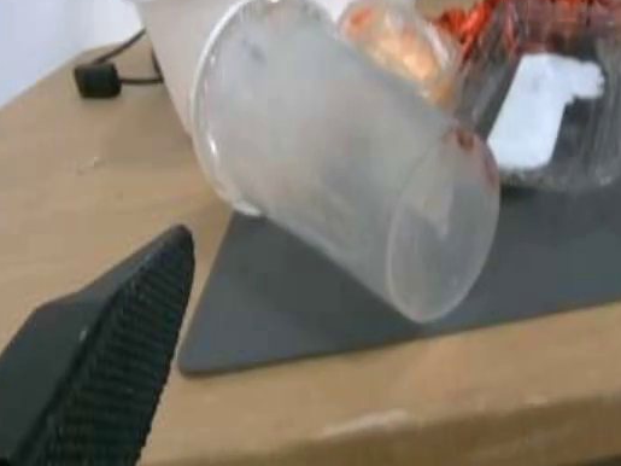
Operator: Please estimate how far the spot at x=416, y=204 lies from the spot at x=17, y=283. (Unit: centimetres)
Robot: 24.9 cm.
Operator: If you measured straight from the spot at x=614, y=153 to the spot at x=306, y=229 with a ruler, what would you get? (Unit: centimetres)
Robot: 13.5 cm.
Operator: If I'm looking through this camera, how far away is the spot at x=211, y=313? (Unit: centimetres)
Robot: 26.9 cm.
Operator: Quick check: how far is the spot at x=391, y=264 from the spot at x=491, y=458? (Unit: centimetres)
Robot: 5.7 cm.
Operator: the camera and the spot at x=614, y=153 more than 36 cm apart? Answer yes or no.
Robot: No.
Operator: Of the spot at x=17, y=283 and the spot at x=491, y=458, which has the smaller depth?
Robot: The spot at x=491, y=458.
